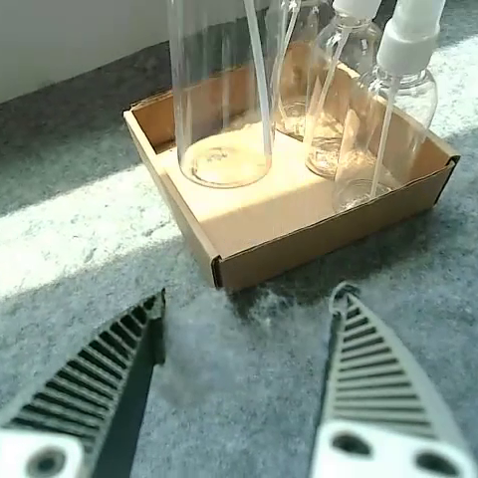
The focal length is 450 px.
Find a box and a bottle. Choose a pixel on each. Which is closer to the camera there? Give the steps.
Box: pixel (255, 231), depth ≈ 28.8 cm
Bottle: pixel (394, 97), depth ≈ 21.4 cm
Depths: 21.4 < 28.8
Answer: bottle
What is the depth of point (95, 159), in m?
0.358
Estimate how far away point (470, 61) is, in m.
0.356
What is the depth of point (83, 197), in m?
0.335
